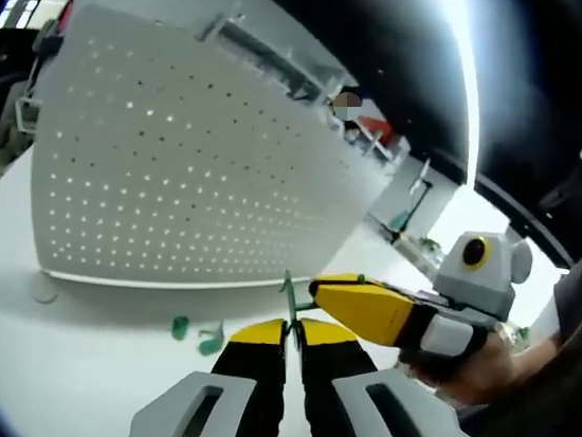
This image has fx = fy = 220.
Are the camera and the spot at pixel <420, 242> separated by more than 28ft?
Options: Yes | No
No
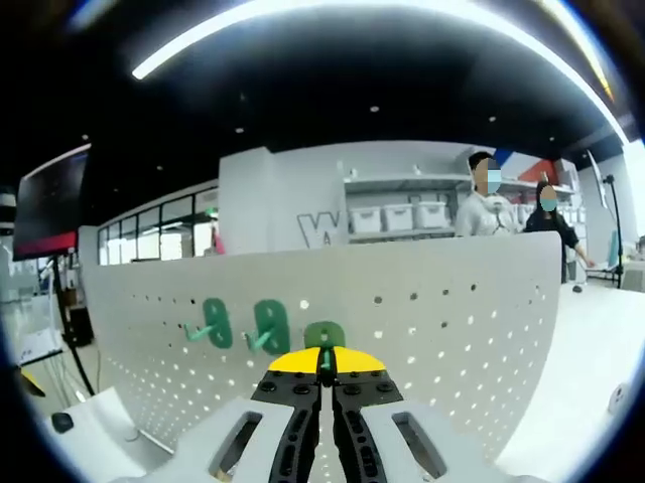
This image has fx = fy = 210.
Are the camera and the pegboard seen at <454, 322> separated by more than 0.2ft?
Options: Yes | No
Yes
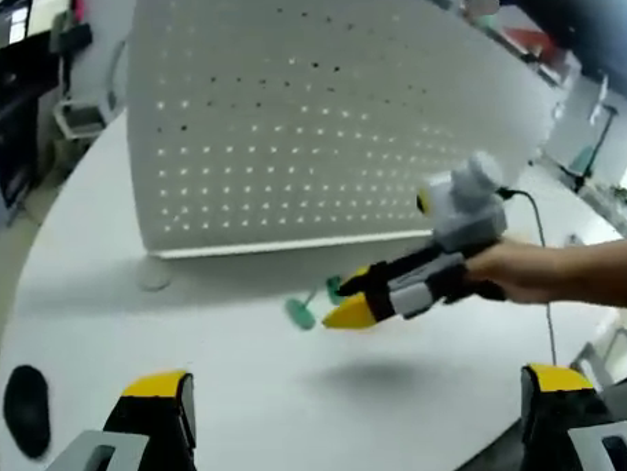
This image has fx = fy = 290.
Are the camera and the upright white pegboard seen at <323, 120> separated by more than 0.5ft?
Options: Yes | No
Yes
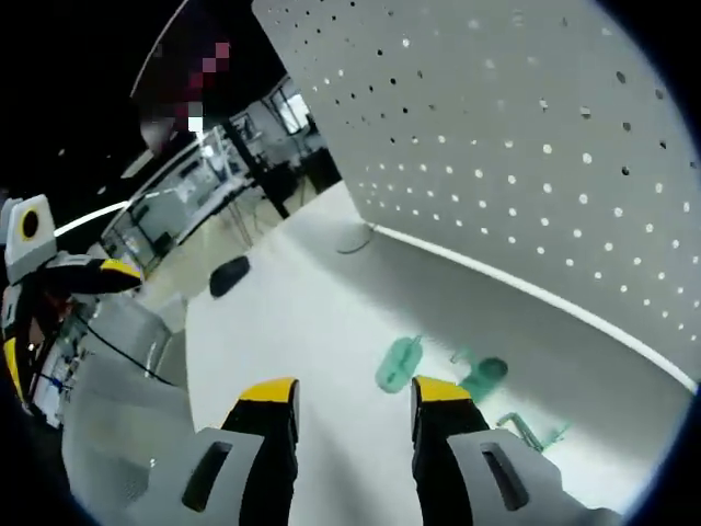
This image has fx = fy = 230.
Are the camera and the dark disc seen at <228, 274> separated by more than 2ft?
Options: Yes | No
No
